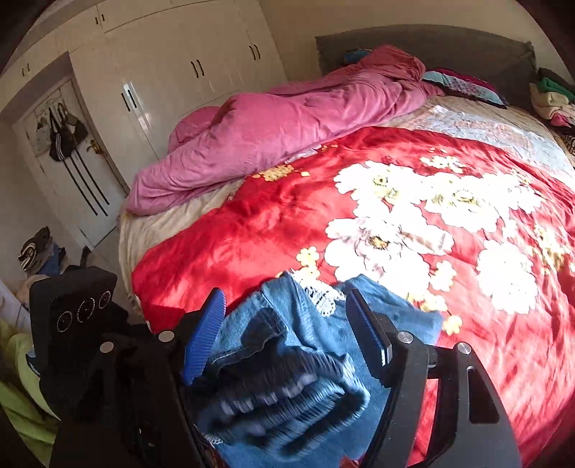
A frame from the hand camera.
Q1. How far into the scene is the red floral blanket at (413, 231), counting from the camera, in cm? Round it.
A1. Looks like 26 cm.

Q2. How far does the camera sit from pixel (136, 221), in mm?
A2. About 611 mm.

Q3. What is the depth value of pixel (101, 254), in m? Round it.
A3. Approximately 1.82 m.

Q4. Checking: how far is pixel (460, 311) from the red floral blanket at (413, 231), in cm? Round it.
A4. They're about 13 cm apart.

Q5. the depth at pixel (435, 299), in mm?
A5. It's about 187 mm away.

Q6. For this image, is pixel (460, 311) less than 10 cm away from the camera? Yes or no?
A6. No

